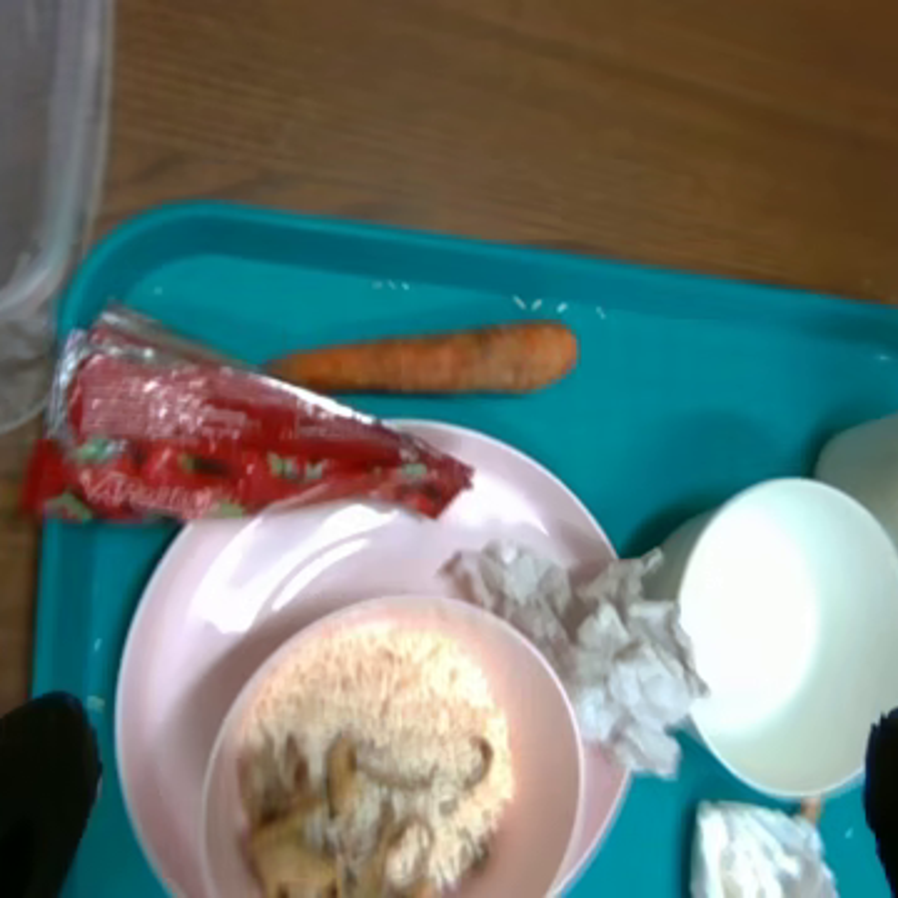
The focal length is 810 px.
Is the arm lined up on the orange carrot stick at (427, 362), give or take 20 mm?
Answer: No.
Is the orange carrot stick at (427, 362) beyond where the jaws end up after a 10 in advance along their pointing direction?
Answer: No.
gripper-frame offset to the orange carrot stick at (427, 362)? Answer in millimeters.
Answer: Left by 20 mm, down by 27 mm and forward by 203 mm.
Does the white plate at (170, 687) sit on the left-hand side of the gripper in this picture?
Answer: Yes.
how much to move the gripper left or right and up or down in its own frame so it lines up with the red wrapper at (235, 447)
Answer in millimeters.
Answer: Left by 75 mm and down by 35 mm.
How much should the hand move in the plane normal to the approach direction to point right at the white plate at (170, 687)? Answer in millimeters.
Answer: Left by 100 mm and down by 111 mm.
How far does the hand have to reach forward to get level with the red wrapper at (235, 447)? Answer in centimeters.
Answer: Approx. 15.1 cm.
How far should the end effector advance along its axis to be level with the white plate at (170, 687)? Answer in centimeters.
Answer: Approx. 13.0 cm.
